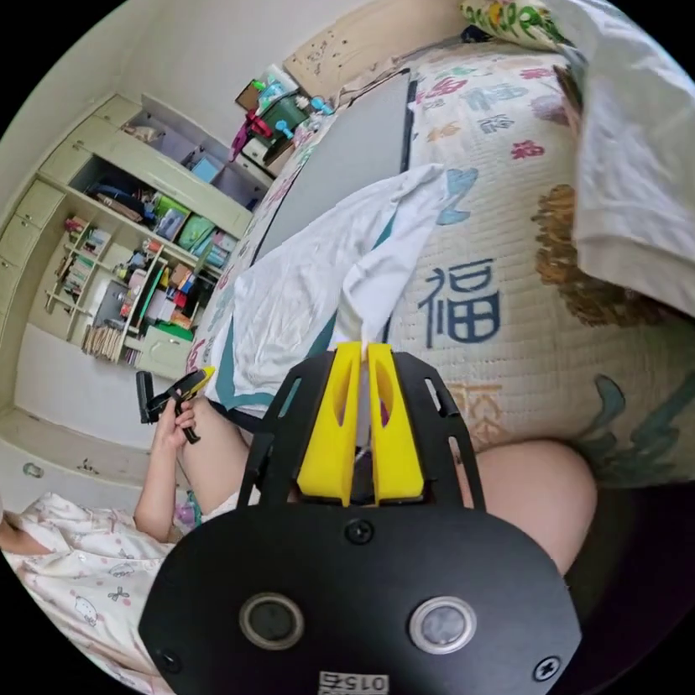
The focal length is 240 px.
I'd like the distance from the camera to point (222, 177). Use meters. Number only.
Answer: 2.55
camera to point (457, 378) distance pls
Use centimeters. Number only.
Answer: 21
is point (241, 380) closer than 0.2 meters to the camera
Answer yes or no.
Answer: No
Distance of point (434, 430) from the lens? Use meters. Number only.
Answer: 0.07
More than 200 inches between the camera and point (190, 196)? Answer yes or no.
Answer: No
